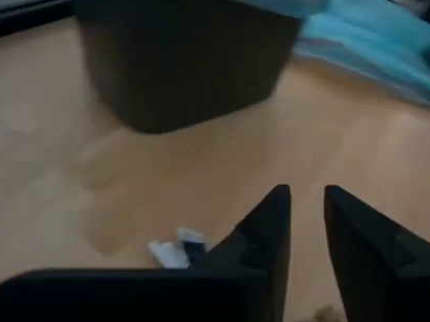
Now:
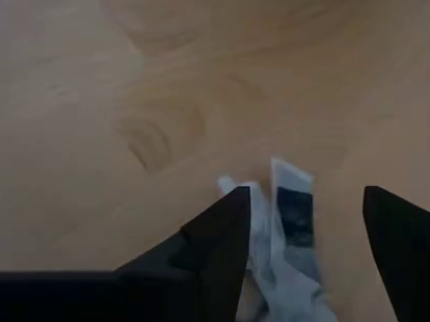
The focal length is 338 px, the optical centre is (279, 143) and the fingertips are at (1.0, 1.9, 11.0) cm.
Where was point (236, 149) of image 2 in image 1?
[155, 227]
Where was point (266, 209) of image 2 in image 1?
[179, 254]
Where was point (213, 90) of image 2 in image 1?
[136, 202]
